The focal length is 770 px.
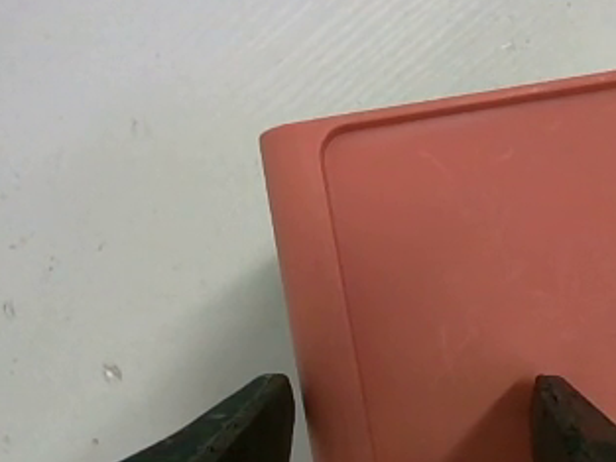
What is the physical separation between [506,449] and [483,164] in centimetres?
5.5

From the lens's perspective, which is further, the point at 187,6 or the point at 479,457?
the point at 187,6

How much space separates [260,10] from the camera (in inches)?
12.08

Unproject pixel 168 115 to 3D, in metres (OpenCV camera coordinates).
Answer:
(-0.051, -0.043, 0.308)

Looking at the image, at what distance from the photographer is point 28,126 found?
1.037 feet

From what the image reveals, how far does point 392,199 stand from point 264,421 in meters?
0.05

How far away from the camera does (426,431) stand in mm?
144

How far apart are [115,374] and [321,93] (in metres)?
0.13

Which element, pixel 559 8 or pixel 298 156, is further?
pixel 559 8

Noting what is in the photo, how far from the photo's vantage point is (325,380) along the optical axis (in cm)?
14.5

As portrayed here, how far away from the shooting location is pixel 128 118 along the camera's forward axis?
1.018ft

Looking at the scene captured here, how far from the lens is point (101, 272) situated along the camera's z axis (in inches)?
12.05

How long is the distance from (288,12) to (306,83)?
1.10 inches

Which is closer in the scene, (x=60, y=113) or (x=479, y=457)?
(x=479, y=457)

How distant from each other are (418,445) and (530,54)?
0.631 ft

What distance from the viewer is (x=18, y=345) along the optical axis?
1.011 feet

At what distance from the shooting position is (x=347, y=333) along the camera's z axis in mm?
146

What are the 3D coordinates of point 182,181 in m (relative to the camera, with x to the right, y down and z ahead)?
(-0.046, -0.018, 0.305)

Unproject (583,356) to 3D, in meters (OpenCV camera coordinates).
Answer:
(0.053, 0.024, 0.141)

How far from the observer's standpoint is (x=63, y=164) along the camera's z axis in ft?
1.02

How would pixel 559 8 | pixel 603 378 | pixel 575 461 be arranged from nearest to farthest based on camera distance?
pixel 575 461 → pixel 603 378 → pixel 559 8

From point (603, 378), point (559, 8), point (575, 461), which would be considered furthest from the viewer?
point (559, 8)

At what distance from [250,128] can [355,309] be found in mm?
167
